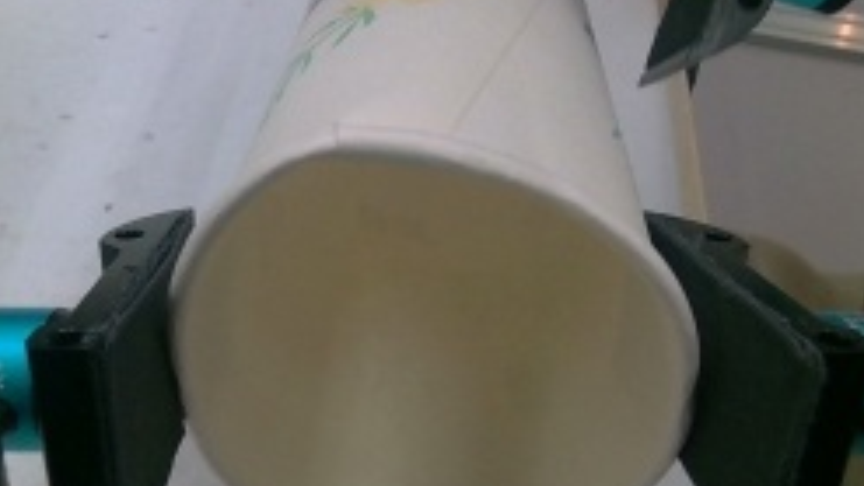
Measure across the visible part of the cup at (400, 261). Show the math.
Physical size ≈ 5.3 cm
Opposite edges: (171, 340), (631, 182)
Size in pixels = √((631 - 171)² + (340 - 182)²) = 486 px
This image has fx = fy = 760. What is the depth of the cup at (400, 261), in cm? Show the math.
Depth = focal length · physical size / size in pixels = 760 · 5.3 / 486 = 8.3 cm
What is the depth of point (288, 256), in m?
0.078
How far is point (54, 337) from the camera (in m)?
0.073
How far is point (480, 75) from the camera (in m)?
0.080
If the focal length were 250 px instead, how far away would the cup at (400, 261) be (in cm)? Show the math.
Depth = focal length · physical size / size in pixels = 250 · 5.3 / 486 = 2.7 cm
